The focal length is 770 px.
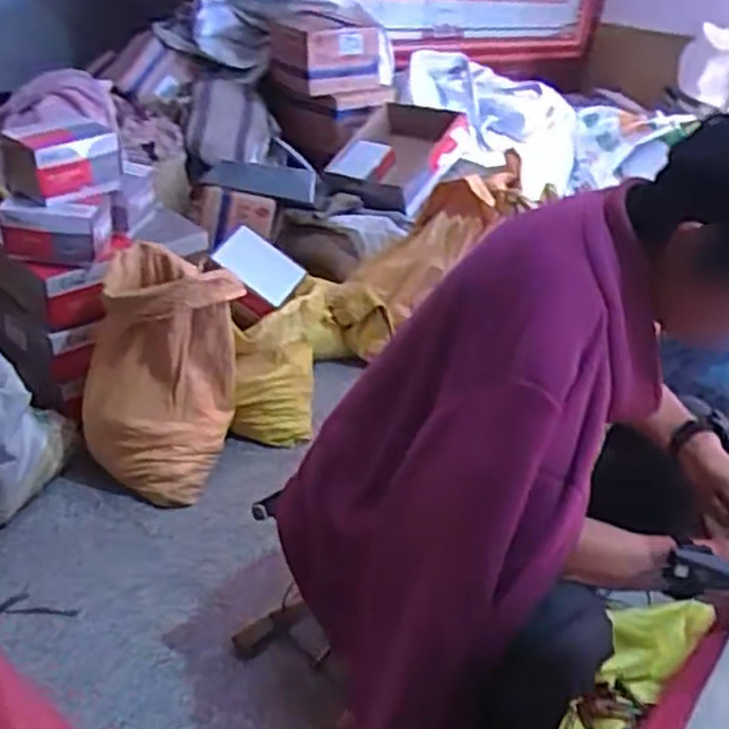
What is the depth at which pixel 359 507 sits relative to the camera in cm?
97.4

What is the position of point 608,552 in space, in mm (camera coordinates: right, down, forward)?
(248, 190, 781)

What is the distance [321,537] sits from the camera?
1.037 meters

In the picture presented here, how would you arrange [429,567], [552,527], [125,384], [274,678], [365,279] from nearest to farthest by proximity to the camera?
[552,527] → [429,567] → [274,678] → [125,384] → [365,279]

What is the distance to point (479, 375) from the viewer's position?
2.700 ft

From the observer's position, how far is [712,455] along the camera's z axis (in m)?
0.991

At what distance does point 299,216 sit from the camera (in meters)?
2.213

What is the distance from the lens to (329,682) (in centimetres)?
119.7

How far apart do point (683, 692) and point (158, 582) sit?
3.100 ft

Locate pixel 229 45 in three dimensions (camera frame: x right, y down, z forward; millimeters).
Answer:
(-447, -1057, 2549)

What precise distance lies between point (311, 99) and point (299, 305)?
43.64 inches

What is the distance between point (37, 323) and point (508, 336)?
120.8cm

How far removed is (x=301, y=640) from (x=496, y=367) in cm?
67.4

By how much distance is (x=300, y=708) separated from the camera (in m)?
1.177

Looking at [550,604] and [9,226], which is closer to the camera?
[550,604]

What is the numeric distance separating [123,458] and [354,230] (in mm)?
975

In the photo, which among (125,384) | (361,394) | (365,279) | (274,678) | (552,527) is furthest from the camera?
(365,279)

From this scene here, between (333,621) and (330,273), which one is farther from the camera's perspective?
(330,273)

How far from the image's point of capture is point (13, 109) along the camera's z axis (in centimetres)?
225.0

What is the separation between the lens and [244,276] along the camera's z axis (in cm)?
158.2

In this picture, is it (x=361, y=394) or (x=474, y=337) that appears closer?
(x=474, y=337)

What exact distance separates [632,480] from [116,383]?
3.260 feet

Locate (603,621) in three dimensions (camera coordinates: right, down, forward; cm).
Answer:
(23.6, 25.4, 75.9)
